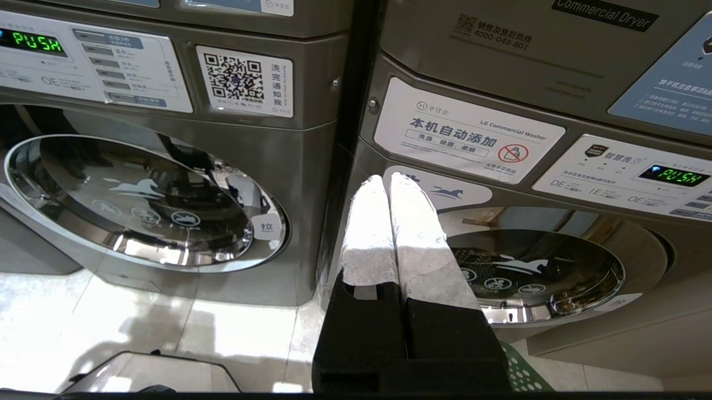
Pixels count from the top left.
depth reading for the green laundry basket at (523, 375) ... 92.9 cm.
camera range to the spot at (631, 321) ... 84.3 cm.
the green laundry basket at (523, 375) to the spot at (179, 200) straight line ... 91.7 cm.
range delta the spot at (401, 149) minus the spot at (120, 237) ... -34.7 cm.
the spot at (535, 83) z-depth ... 33.2 cm.
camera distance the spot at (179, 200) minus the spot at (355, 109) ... 17.4 cm.
